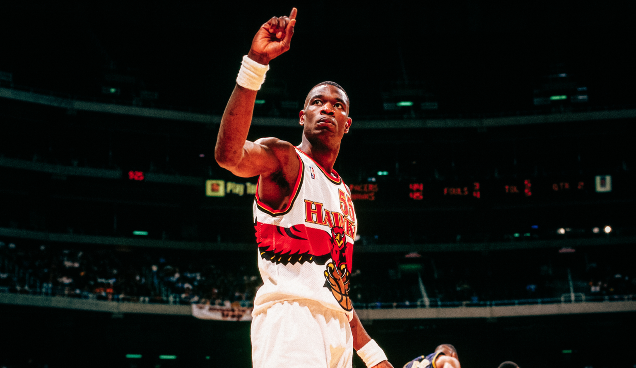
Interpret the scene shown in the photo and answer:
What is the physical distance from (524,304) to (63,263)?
19.1m

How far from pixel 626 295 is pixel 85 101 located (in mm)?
24493

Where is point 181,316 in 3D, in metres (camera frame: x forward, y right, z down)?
(23.58, -5.56, 5.36)

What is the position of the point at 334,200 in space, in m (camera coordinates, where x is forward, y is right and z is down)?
(3.17, 0.09, 0.09)

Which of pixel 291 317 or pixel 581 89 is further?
pixel 581 89

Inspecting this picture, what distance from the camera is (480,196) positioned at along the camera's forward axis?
2484cm

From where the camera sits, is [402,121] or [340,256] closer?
[340,256]

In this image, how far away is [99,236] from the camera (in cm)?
2523

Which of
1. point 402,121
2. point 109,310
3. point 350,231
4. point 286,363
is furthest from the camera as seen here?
point 402,121

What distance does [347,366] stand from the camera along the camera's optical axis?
3.04 metres

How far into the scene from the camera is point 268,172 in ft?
9.32

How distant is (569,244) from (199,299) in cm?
1653

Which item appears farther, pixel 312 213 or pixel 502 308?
pixel 502 308

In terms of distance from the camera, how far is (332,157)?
3.30 metres

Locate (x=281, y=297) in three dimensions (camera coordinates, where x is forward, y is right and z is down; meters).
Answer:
(2.85, -0.18, 0.56)

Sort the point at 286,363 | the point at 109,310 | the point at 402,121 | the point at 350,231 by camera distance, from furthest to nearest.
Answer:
the point at 402,121, the point at 109,310, the point at 350,231, the point at 286,363

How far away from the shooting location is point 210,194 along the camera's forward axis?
86.1 feet

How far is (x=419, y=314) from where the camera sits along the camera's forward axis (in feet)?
77.5

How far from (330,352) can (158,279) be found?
76.0 feet

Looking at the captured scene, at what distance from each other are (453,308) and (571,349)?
6301 mm

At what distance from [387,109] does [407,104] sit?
3.78 ft

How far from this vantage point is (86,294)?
72.9ft

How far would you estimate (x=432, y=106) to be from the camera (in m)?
29.6
